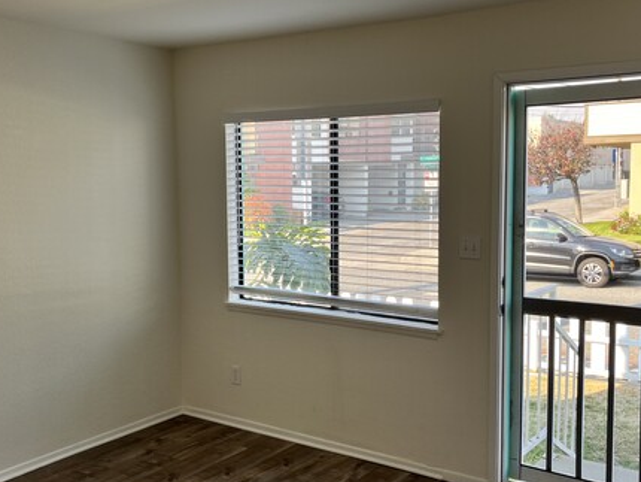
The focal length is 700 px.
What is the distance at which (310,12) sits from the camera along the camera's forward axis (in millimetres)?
3450

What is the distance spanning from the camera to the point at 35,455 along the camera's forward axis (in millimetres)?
3848

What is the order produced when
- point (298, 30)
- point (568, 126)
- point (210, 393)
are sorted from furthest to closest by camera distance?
point (210, 393), point (298, 30), point (568, 126)

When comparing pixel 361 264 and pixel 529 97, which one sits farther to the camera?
pixel 361 264

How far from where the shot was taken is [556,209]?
333 centimetres

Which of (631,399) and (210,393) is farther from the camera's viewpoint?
(210,393)

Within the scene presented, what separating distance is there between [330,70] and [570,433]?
2.28 meters

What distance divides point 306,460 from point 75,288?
1637 mm

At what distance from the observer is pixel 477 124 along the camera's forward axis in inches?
136

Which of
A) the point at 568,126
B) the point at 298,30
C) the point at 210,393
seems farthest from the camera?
the point at 210,393

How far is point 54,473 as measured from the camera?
377 cm

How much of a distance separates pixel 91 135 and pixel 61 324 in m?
1.10

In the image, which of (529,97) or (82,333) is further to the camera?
(82,333)

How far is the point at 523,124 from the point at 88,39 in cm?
245

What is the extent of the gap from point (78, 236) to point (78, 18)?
1199 millimetres

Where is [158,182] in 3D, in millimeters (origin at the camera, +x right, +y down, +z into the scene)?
(-1040, -374, 4504)

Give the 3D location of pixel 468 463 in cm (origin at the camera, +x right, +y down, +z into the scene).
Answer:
(76, 114, 358)

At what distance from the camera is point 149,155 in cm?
443

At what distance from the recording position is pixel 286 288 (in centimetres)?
430

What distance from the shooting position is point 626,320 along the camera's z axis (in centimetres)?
321

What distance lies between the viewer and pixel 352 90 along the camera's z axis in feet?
12.6

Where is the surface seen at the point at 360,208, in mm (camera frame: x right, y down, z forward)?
(222, -184, 3934)

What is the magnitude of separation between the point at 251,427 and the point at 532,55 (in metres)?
2.75
